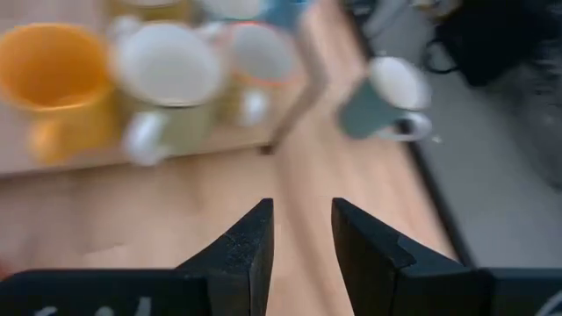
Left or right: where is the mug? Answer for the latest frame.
left

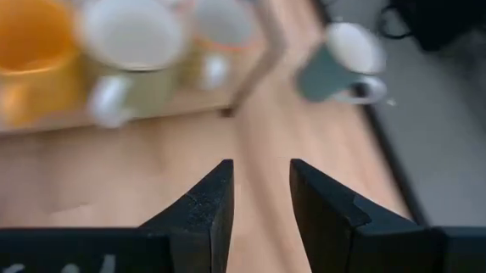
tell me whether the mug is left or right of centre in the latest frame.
left

